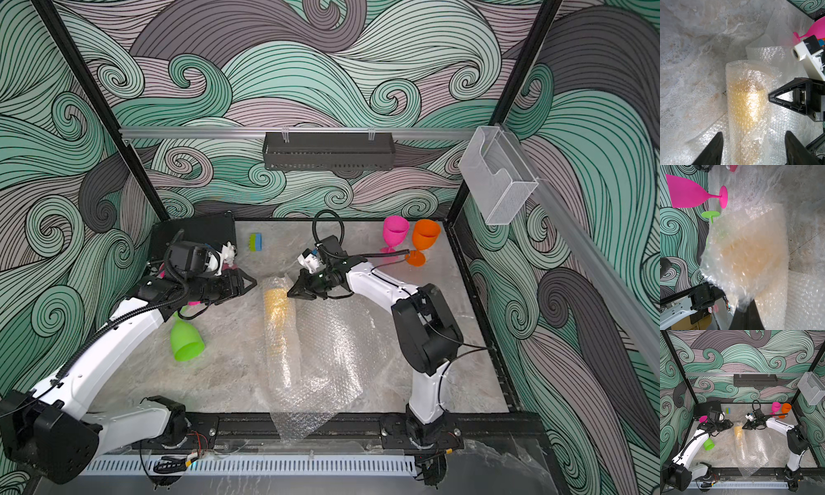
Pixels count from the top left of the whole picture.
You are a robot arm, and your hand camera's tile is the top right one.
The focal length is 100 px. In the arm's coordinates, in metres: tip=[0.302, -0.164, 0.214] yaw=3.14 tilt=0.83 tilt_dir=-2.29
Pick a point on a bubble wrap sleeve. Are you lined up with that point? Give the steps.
Bubble wrap sleeve: at (747, 104)
Where the gripper would land if lowered straight down: (708, 107)
Gap right in the picture ≈ 0.051 m
Gap up in the picture ≈ 0.012 m
Picture right, in the arm's axes = (cos(yaw), sin(yaw)) = (cos(3.14), sin(3.14)) = (-1.000, 0.002)
Picture up, in the arm's axes = (-sin(yaw), cos(yaw)) = (-0.002, -1.000)
Move = gap right × picture right + gap up × picture up = 0.051 × (-1.000, 0.002) + 0.012 × (-0.002, -1.000) = (-0.051, -0.012) m
Target = tip + move = (0.302, -0.164) + (-0.051, -0.012) = (0.251, -0.176) m
Length of the move = √((-0.051)² + (-0.012)²) = 0.052 m
Lined up (within 0.02 m)? 0.052 ≥ 0.02, so no
